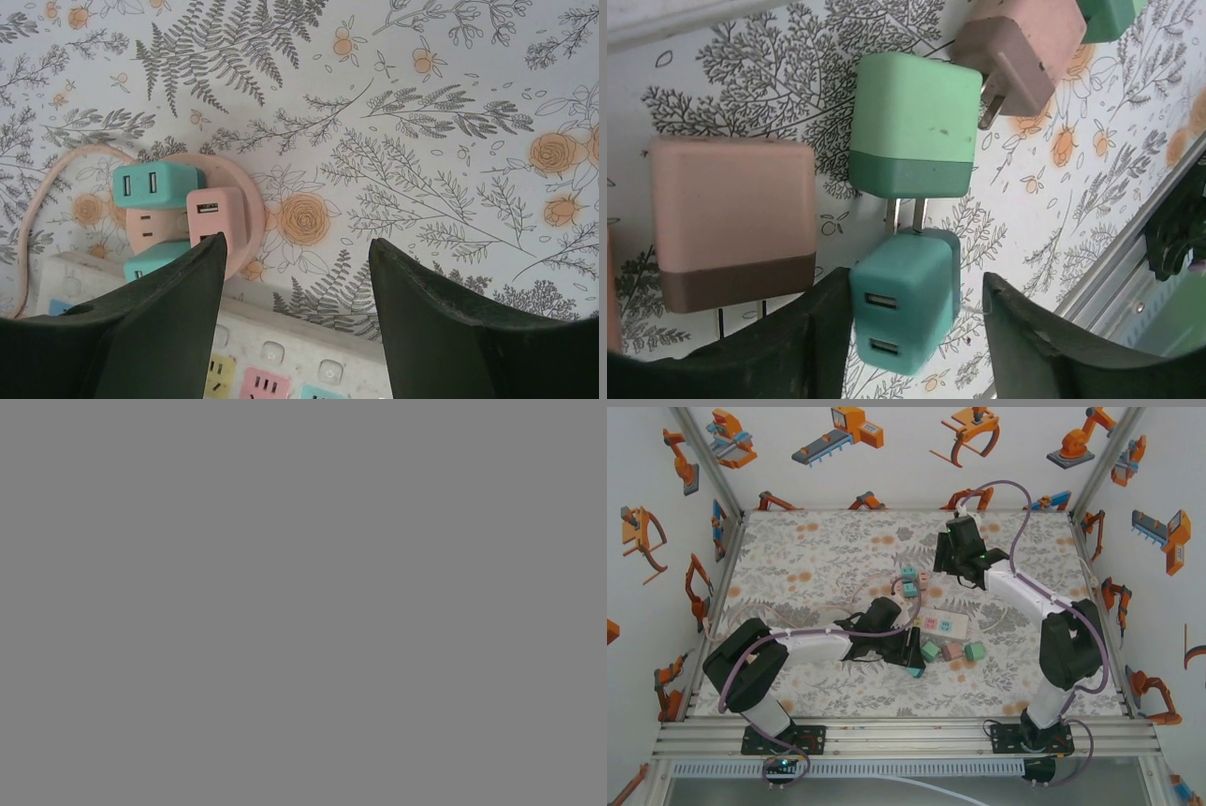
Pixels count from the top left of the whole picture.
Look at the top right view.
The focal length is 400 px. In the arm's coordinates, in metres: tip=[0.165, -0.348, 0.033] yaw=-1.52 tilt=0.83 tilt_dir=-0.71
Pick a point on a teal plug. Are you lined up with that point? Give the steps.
Teal plug: at (902, 303)
Going straight down, the gripper lands at: (917, 278)
Error right in the picture ≈ -0.019 m
Error up in the picture ≈ 0.003 m
Picture right, in the arm's axes = (cos(yaw), sin(yaw)) = (cos(-1.52), sin(-1.52)) = (0.051, -0.999)
Picture up, in the arm's axes = (-sin(yaw), cos(yaw)) = (0.999, 0.051)
Move = error right · picture right + error up · picture up = -0.019 · (0.051, -0.999) + 0.003 · (0.999, 0.051) = (0.002, 0.019) m
Target = tip + move = (0.165, -0.348) + (0.002, 0.019) = (0.167, -0.329) m
Distance to move = √(0.002² + 0.019²) = 0.019 m
Lined up (within 0.02 m)? 0.019 < 0.02, so yes
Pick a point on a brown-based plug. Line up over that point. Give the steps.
Brown-based plug: at (729, 217)
Going straight down, the gripper lands at: (917, 278)
Error right in the picture ≈ -0.062 m
Error up in the picture ≈ 0.035 m
Picture right, in the arm's axes = (cos(yaw), sin(yaw)) = (cos(-1.52), sin(-1.52)) = (0.051, -0.999)
Picture up, in the arm's axes = (-sin(yaw), cos(yaw)) = (0.999, 0.051)
Move = error right · picture right + error up · picture up = -0.062 · (0.051, -0.999) + 0.035 · (0.999, 0.051) = (0.032, 0.064) m
Target = tip + move = (0.165, -0.348) + (0.032, 0.064) = (0.197, -0.284) m
Distance to move = √(0.032² + 0.064²) = 0.072 m
Lined up already (within 0.02 m)? 0.072 ≥ 0.02, so no
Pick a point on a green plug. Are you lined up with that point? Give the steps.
Green plug: at (916, 120)
Going straight down, the gripper lands at: (917, 278)
Error right in the picture ≈ -0.004 m
Error up in the picture ≈ 0.057 m
Picture right, in the arm's axes = (cos(yaw), sin(yaw)) = (cos(-1.52), sin(-1.52)) = (0.051, -0.999)
Picture up, in the arm's axes = (-sin(yaw), cos(yaw)) = (0.999, 0.051)
Move = error right · picture right + error up · picture up = -0.004 · (0.051, -0.999) + 0.057 · (0.999, 0.051) = (0.057, 0.007) m
Target = tip + move = (0.165, -0.348) + (0.057, 0.007) = (0.222, -0.341) m
Distance to move = √(0.057² + 0.007²) = 0.057 m
Lined up (within 0.02 m)? 0.057 ≥ 0.02, so no
